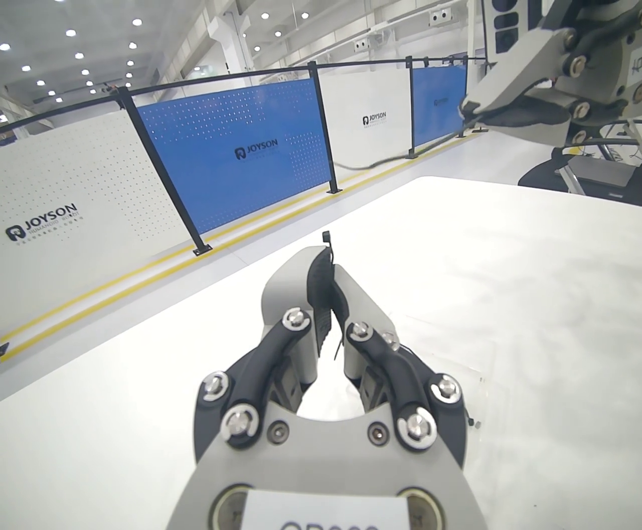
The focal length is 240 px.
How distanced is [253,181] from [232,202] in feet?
0.858

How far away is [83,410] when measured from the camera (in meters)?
0.241

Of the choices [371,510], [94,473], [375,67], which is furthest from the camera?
[375,67]

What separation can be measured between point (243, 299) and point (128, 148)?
6.075 feet

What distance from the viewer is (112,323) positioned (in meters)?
1.367

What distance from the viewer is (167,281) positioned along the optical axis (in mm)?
1683

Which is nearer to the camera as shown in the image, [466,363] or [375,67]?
[466,363]

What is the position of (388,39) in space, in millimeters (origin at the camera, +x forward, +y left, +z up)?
(4283, -1169, 4247)

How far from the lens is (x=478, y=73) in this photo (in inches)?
133.83

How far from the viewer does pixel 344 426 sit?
0.203 feet

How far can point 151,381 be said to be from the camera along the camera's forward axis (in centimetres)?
26.2

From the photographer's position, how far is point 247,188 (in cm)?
209.7

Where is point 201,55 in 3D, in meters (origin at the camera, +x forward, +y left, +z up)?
(4.118, 2.288, 3.820)

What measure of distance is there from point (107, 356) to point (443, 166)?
310.9 centimetres

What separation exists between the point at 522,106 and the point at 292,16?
6225mm

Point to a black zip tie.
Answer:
(327,237)

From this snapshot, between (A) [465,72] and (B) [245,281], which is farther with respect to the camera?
(A) [465,72]

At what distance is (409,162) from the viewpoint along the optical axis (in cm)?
313.6
